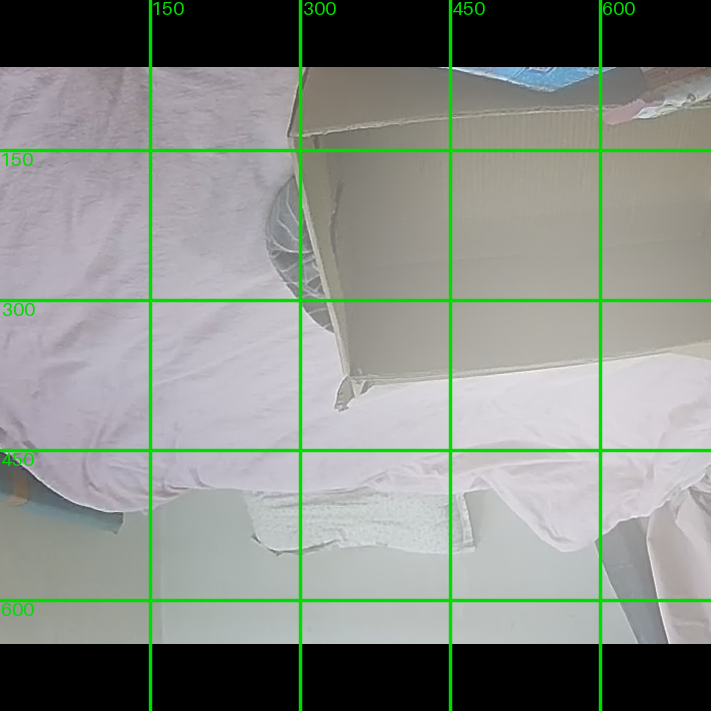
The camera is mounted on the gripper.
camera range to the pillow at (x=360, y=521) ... 1716 millimeters
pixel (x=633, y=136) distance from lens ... 366 millimeters
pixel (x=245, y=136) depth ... 395 millimeters
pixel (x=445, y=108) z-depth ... 264 millimeters
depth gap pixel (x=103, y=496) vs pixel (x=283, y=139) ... 845 millimeters
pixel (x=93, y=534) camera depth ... 1628 millimeters
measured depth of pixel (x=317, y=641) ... 1773 millimeters
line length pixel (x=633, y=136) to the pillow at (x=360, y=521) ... 1489 millimeters
